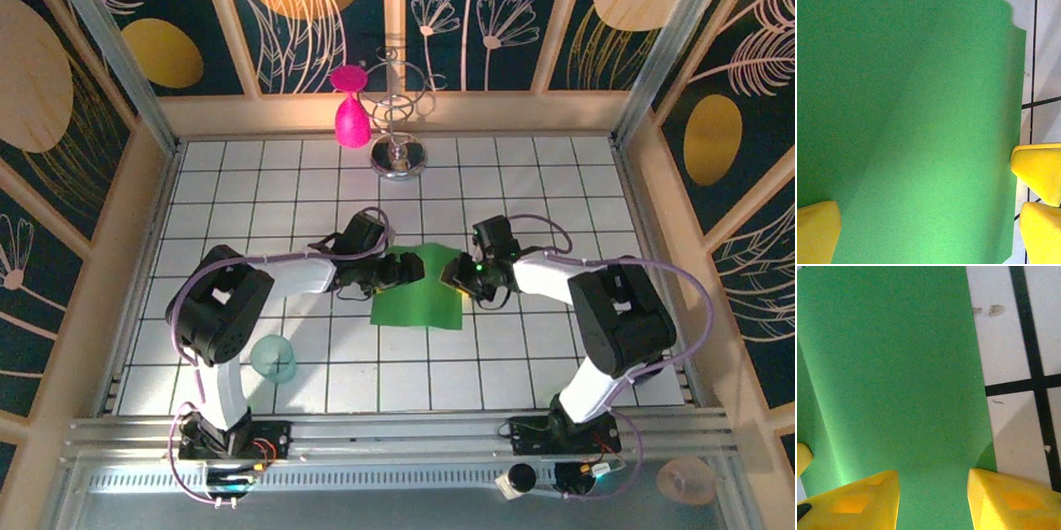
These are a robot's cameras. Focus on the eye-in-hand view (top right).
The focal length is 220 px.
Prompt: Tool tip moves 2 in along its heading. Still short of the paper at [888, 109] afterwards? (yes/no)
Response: No.

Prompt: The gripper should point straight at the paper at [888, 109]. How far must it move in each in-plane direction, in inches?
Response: 0.8 in left / 1.4 in up.

